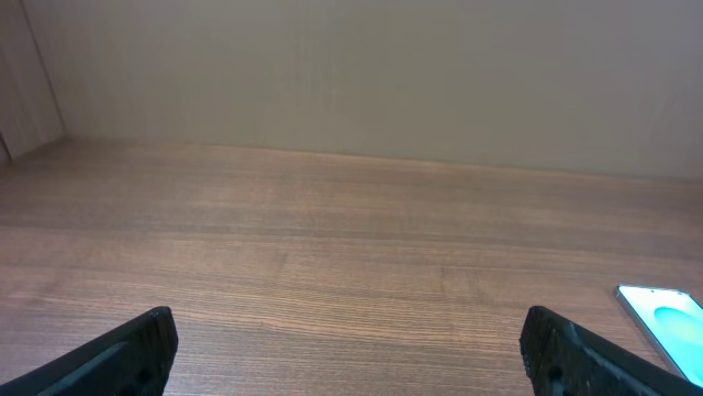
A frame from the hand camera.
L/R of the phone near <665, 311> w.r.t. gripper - right
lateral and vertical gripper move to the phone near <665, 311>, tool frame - right 296 mm / down 170 mm
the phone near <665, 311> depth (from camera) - 333 mm
